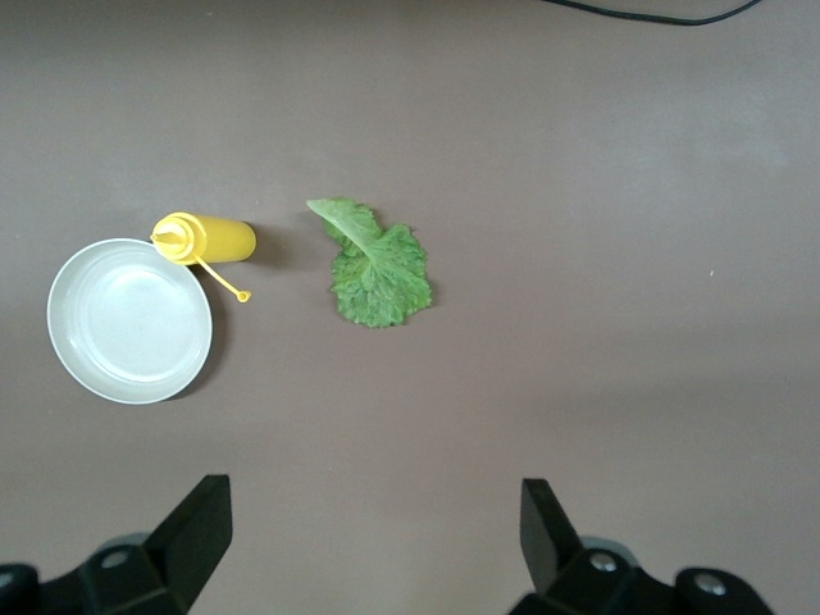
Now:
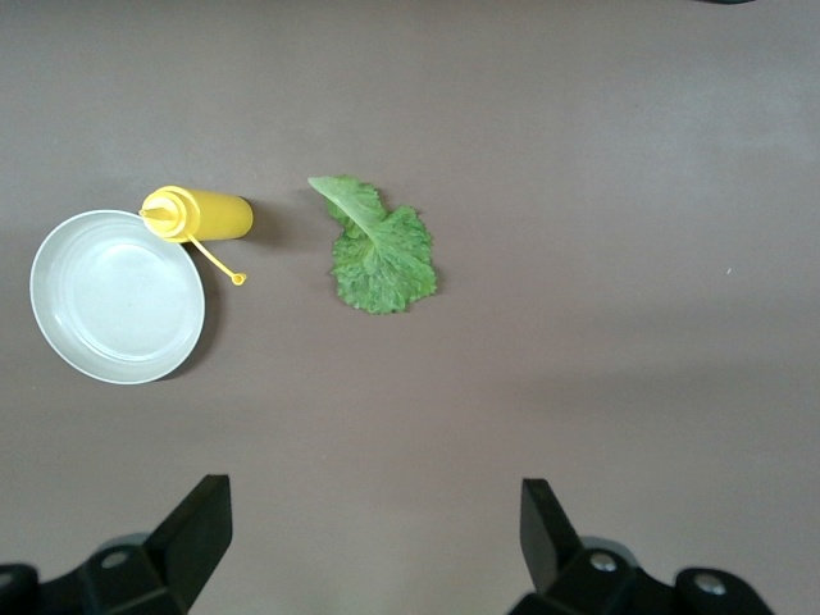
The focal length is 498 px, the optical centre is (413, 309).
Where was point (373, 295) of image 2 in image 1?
[372, 309]
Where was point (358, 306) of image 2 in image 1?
[358, 321]
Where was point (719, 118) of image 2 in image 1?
[692, 130]
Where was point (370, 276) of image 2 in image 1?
[369, 291]
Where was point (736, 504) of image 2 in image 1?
[735, 501]
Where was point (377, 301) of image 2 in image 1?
[376, 315]
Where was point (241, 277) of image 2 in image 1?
[246, 294]
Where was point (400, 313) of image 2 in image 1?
[398, 326]
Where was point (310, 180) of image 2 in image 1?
[309, 202]
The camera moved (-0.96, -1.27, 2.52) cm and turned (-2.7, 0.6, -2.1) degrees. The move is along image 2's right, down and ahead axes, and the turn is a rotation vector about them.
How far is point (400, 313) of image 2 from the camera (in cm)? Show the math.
Match in image 1: (398, 326)
Lens distortion: small
With the camera's turn undone = (398, 326) rotated by (2.7, -0.6, 2.1) degrees = (393, 302)
Shift in y = 302 − 313 = -11 px
Pixels from centre = 302 − 309 = -7 px
Depth = (focal length × move down − pixels from centre × move ahead) / shift = (498 × (-1.27) − (-7) × 2.52) / (-11) = (-632.46 − (-17.64)) / (-11) = -614.82 / (-11) = 55.9 cm
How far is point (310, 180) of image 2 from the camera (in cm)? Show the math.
Match in image 1: (309, 202)
Lens distortion: small
With the camera's turn undone = (309, 202) rotated by (2.7, -0.6, 2.1) degrees = (307, 173)
Shift in y = 173 − 180 = -7 px, too small to triangulate
Depth by eye ≈ 49.7 cm
